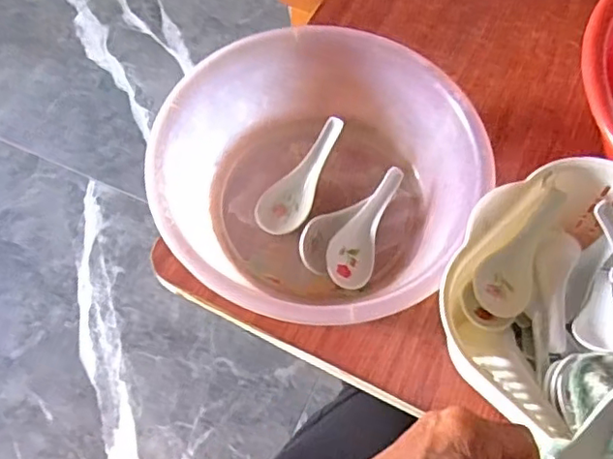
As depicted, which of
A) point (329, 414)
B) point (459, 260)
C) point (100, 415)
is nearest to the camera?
point (459, 260)

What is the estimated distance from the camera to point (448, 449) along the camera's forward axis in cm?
27.9

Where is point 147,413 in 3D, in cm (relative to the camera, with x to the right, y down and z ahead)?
(-25.1, 29.1, 96.0)

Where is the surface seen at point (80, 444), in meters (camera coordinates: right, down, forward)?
(-0.353, 0.337, 0.952)

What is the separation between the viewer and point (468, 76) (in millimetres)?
659

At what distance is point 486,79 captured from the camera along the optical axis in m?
0.66

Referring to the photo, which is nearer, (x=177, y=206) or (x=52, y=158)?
(x=177, y=206)

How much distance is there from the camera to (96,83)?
1.29 meters

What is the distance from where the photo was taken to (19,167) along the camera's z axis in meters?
1.18

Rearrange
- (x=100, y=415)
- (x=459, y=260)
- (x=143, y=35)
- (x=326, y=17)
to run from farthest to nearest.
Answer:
1. (x=143, y=35)
2. (x=100, y=415)
3. (x=326, y=17)
4. (x=459, y=260)

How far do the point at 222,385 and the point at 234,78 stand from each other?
565mm

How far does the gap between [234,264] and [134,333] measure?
21.32 inches

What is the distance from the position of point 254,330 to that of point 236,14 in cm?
97.2

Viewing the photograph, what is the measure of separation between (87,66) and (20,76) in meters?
0.14

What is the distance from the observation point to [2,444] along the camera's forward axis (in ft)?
3.15

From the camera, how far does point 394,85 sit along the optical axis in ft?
1.89

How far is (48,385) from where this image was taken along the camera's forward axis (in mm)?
993

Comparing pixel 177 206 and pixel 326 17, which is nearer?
pixel 177 206

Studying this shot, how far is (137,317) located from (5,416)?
253 mm

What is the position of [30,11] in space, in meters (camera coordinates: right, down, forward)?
(-0.618, -0.489, 1.363)

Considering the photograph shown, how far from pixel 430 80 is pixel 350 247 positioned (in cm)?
16.8

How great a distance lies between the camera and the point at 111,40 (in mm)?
1323

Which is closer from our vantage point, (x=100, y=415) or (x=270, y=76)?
(x=270, y=76)
